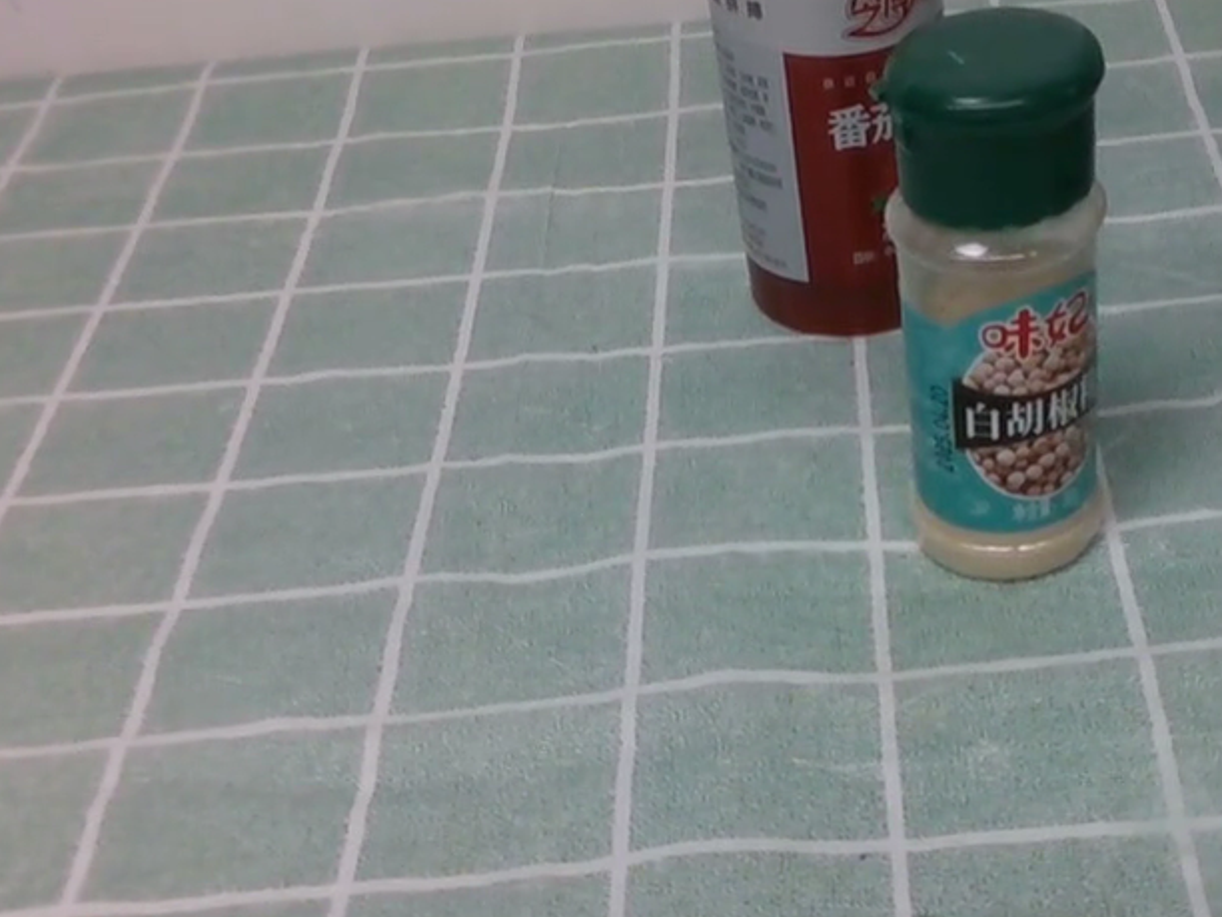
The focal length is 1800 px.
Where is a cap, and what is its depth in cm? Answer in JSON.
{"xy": [991, 80], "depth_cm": 29.5}
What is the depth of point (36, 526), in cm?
39.0
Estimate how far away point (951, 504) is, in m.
0.350
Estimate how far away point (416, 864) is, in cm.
31.2
